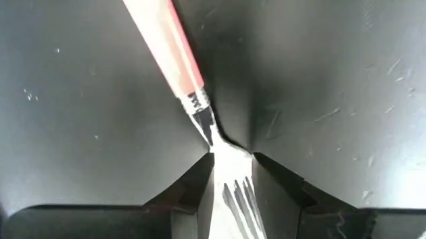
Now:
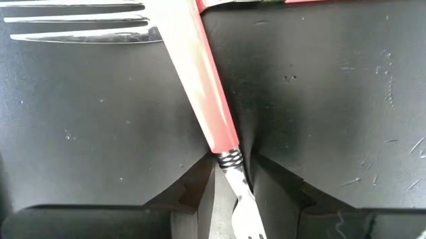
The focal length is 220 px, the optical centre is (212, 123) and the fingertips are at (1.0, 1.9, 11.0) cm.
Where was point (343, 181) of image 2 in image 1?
[322, 114]
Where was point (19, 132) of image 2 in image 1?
out of view
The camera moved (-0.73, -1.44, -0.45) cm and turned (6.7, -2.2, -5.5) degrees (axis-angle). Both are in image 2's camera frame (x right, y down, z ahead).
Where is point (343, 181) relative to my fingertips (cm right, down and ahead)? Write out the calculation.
Match in image 1: (322, 114)
Lens distortion: small
Without the rotation = (322, 114) rotated by (-6.7, 2.2, 5.5) degrees = (332, 151)
Shift in y = 151 - 181 = -30 px
Pixels from centre = 151 - 123 = 28 px
Depth = (focal length * move down - pixels from centre * move ahead) / shift = (220 * (-1.44) - 28 * (-0.45)) / (-30) = (-316.8 - (-12.6)) / (-30) = -304.2 / (-30) = 10.1 cm
Right of the camera = (x - centre x) * depth / focal length = (343 - 212) * 10.1 / 220 = 6.0 cm
Down from the camera = (y - centre y) * depth / focal length = (181 - 123) * 10.1 / 220 = 2.7 cm
Offset = (right, down, depth) - fingertips = (6.0, 2.7, 10.1) - (1.0, 1.9, 11.0) = (5.0, 0.8, -0.9) cm
If I closed now, would that point be between the fingertips? no
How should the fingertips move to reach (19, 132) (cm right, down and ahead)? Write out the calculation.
Match in image 1: out of view, so can't triangulate
Depth by eye ≈ 10.9 cm
Right of the camera = (x - centre x) * depth / focal length = (19 - 212) * 10.9 / 220 = -9.6 cm
Down from the camera = (y - centre y) * depth / focal length = (132 - 123) * 10.9 / 220 = 0.4 cm
Offset = (right, down, depth) - fingertips = (-9.6, 0.4, 10.9) - (1.0, 1.9, 11.0) = (-10.6, -1.5, -0.1) cm
If I closed now, would that point be between the fingertips? no
